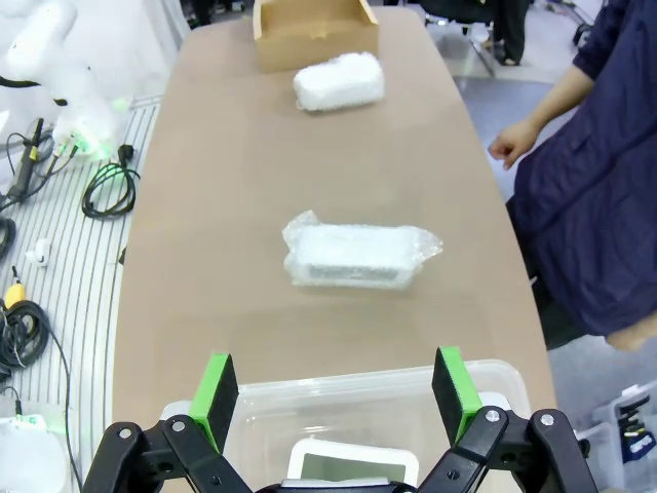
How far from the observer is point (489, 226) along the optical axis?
0.524 metres

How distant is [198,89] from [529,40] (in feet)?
8.995

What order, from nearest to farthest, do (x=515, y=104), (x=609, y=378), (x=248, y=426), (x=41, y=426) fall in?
(x=248, y=426), (x=41, y=426), (x=609, y=378), (x=515, y=104)

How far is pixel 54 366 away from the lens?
1.894 feet

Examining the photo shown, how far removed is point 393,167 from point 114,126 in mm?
723

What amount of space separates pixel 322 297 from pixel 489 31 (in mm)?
2570

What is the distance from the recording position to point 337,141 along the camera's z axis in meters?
0.605

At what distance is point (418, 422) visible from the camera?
41.4 centimetres

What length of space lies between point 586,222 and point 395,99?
0.399 metres

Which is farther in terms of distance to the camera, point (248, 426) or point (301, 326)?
point (301, 326)

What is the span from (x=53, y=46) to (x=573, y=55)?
324.0cm

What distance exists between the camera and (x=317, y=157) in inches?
23.24

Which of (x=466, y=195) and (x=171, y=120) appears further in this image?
(x=171, y=120)

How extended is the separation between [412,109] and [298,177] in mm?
252

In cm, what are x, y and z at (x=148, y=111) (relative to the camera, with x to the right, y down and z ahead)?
(-48.2, -38.2, 86.7)

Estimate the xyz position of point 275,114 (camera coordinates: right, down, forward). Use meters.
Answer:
(-0.097, -0.254, 0.642)

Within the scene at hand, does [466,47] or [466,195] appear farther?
[466,47]

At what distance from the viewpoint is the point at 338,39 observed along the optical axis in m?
0.649

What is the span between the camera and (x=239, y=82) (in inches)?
27.19

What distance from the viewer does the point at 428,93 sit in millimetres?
654

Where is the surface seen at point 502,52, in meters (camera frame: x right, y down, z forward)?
(1.186, -1.386, 2.116)

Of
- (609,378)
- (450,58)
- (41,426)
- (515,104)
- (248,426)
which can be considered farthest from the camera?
(450,58)

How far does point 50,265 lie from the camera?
0.678m
